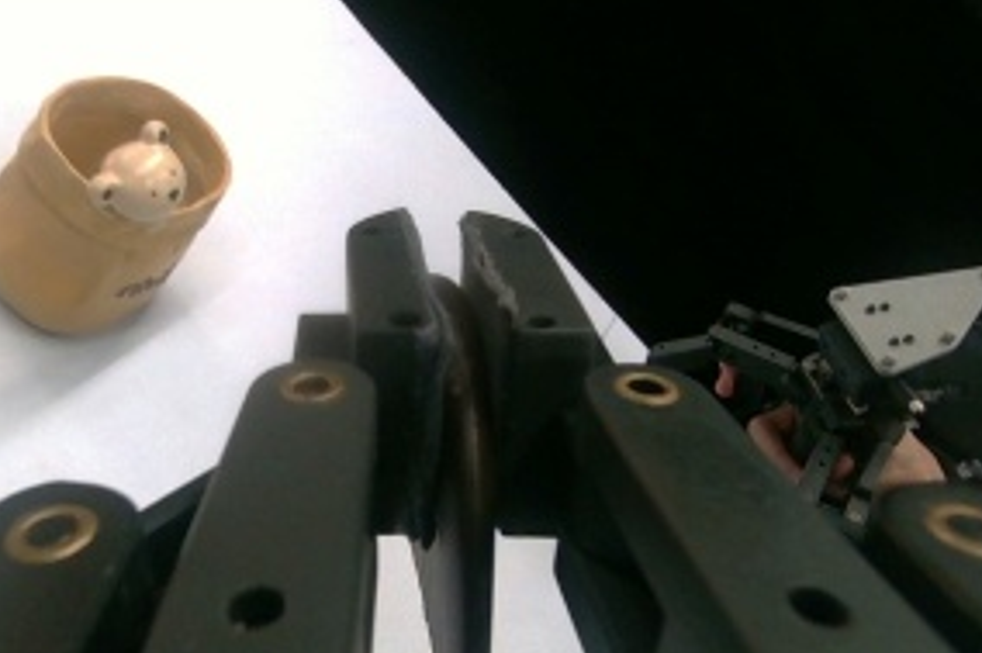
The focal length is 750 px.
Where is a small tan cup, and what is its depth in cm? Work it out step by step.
Pixel: (77, 264)
Edges: (20, 311), (171, 96)
Size in the image = √((171 - 20)² + (311 - 96)²) = 263 px
Physical size ≈ 10.5 cm
Distance = focal length × physical size / size in the image = 750 × 10.5 / 263 = 29.9 cm
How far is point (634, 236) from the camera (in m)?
1.251
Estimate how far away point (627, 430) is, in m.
0.075
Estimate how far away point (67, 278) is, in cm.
28.1
